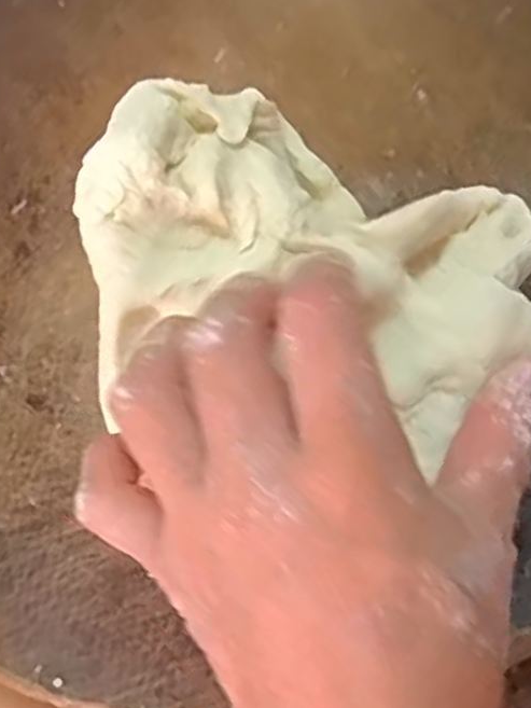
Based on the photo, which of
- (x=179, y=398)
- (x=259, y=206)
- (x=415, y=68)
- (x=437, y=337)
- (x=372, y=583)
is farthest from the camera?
(x=415, y=68)

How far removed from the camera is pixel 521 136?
301mm

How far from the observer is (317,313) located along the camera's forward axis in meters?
0.18

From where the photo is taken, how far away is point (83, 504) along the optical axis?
0.20 m

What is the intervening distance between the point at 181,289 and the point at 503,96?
152mm

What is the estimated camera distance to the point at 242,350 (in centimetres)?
18.7

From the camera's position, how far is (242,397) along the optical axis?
0.18m

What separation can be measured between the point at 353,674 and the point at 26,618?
0.451 ft

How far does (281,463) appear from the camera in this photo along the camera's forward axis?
0.562 ft

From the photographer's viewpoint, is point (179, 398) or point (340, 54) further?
point (340, 54)

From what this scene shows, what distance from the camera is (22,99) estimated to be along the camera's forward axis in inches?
12.81

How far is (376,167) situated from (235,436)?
0.16 meters

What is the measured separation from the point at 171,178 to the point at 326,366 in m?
0.09

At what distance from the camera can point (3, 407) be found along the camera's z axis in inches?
11.14

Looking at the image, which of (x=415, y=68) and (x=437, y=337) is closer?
(x=437, y=337)

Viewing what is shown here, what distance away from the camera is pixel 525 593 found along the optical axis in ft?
0.81

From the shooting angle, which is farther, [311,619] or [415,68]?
[415,68]

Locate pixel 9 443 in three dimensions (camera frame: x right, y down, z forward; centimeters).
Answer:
(-8.9, 3.2, 27.8)

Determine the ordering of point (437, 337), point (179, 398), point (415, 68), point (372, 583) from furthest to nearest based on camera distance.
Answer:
1. point (415, 68)
2. point (437, 337)
3. point (179, 398)
4. point (372, 583)

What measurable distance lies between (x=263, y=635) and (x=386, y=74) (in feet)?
0.73

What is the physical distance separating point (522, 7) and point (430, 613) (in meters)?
0.25

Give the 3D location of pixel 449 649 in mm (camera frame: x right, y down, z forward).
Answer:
(37, 60, 163)

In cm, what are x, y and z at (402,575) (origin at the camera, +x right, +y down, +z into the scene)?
(2.7, 4.5, 16.2)
